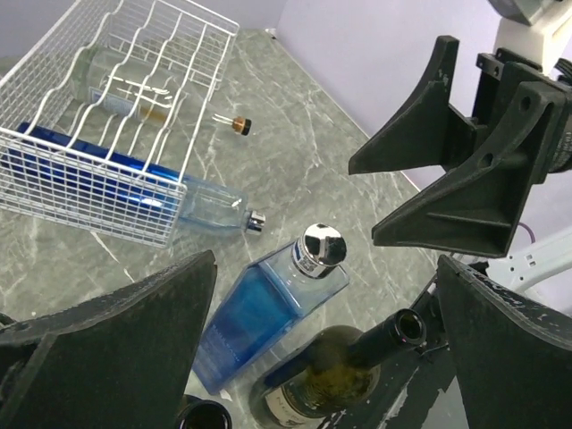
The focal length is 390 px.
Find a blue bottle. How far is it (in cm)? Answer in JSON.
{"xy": [284, 285], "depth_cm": 27.6}
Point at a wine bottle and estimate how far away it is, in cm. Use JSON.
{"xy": [321, 380], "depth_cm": 34.1}
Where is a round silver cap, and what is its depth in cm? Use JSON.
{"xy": [321, 245], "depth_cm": 26.5}
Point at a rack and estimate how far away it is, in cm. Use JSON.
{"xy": [155, 20], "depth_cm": 69.5}
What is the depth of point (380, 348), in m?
0.30
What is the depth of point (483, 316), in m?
0.10
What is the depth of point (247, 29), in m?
0.91
